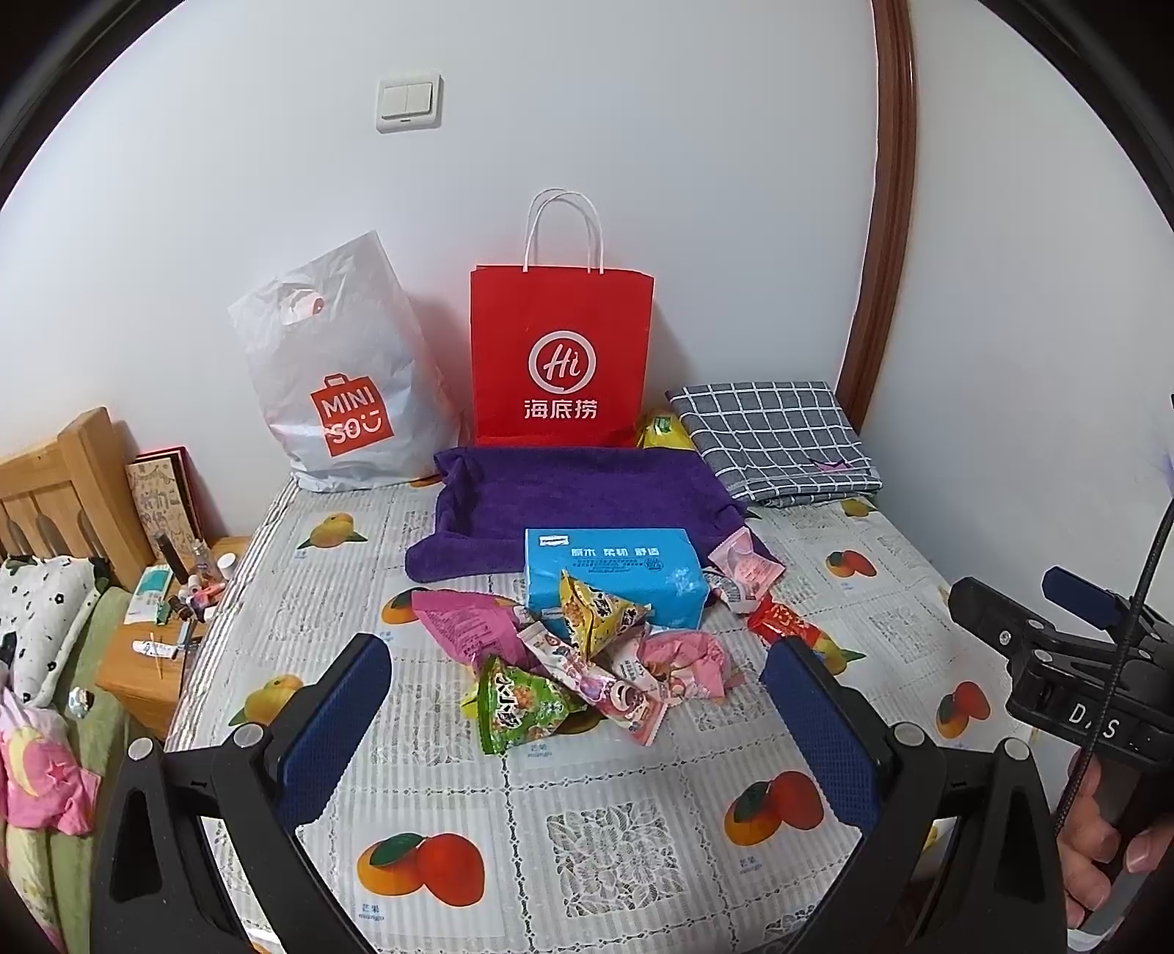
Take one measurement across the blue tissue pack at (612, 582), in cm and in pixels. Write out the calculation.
Physical span ≈ 15.2 cm
Edge pixels: (526, 583), (705, 581)
Span in pixels = √((705 - 526)² + (583 - 581)²) = 179 px
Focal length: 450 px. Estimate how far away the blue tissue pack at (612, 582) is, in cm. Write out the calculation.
Depth = focal length × physical span / span in pixels = 450 × 15.2 / 179 = 38.2 cm
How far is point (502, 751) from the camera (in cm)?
28.4
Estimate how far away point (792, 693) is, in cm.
9.2
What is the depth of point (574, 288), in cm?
49.9
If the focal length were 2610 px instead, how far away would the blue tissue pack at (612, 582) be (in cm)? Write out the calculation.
Depth = focal length × physical span / span in pixels = 2610 × 15.2 / 179 = 221.6 cm
